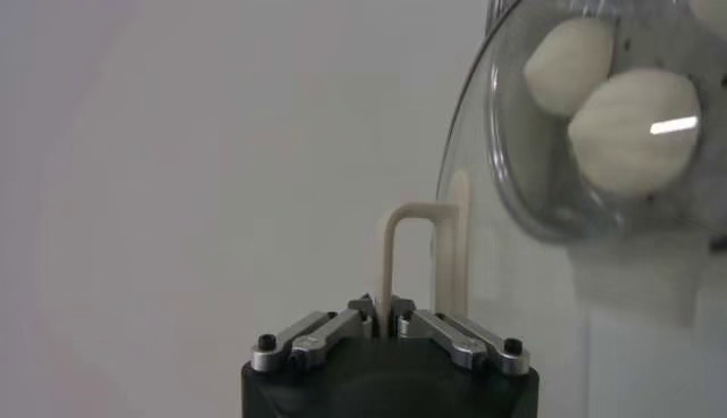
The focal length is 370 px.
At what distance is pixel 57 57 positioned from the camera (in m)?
0.52

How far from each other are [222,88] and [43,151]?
10.82 inches

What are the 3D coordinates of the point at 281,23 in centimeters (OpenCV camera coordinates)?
(-11.7, -26.0, 51.7)

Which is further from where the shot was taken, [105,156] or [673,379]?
[105,156]

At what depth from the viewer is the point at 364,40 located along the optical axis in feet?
1.71

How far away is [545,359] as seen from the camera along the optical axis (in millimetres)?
520

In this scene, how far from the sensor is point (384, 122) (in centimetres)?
52.7

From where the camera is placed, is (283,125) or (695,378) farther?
(283,125)

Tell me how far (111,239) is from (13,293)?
171 mm

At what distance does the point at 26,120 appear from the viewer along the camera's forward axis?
1.732 feet

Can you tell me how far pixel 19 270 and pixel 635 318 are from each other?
2.747ft

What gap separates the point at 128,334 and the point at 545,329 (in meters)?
0.61

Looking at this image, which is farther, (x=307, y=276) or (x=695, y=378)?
(x=307, y=276)

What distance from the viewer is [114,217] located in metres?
0.54

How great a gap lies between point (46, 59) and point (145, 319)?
39.5cm

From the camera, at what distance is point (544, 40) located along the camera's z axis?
28.8cm

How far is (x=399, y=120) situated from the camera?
1.727 feet

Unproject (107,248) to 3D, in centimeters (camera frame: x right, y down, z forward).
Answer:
(-37.9, 5.5, 54.4)

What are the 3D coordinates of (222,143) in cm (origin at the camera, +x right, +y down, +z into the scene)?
(-20.4, -9.5, 53.2)

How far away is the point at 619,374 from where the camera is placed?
460 millimetres

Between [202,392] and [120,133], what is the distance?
15.57 inches
